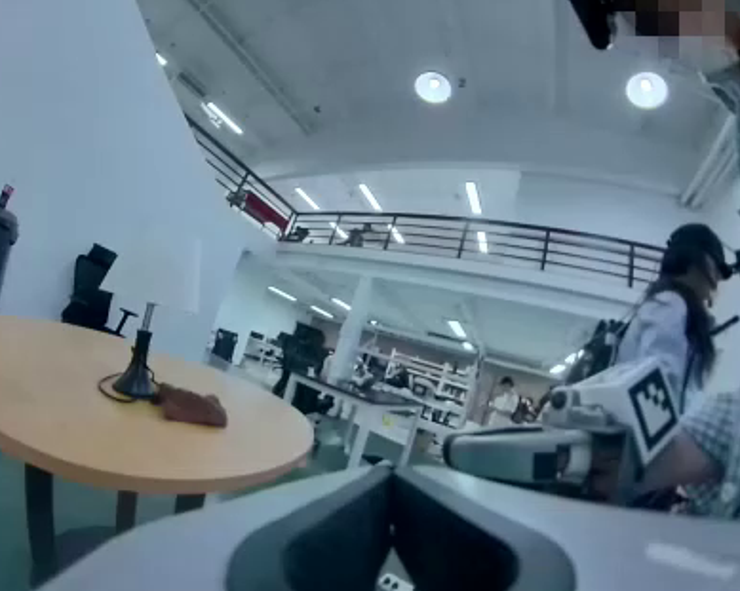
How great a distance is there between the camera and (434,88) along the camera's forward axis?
3461 mm

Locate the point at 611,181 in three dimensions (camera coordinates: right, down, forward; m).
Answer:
(3.636, -1.847, 3.480)

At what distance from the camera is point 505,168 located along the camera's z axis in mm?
4390

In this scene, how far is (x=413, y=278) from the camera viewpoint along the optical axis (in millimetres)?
4334

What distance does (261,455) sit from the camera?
48.0 cm

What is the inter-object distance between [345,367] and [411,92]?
4964mm

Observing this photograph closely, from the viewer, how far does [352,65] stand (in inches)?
176.98

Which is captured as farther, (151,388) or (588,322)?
(588,322)

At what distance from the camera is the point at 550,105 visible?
378.6 cm

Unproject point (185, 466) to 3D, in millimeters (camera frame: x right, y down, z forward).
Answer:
(-270, 240, 329)

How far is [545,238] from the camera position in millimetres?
3686

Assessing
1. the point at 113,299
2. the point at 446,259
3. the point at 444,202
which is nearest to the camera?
the point at 113,299

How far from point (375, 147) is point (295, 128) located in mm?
2233

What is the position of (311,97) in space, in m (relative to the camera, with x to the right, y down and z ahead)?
(-1.240, -4.183, 5.452)

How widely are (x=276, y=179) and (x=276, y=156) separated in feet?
1.975

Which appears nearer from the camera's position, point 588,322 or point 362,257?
point 588,322

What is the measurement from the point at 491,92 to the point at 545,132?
1.087m

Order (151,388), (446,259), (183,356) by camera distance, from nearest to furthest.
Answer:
(151,388) < (183,356) < (446,259)

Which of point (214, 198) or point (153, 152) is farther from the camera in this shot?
point (214, 198)

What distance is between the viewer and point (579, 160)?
12.333 ft

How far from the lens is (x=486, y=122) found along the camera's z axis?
14.766 feet

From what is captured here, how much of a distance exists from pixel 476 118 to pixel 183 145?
4.569m

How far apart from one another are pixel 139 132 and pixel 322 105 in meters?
4.314
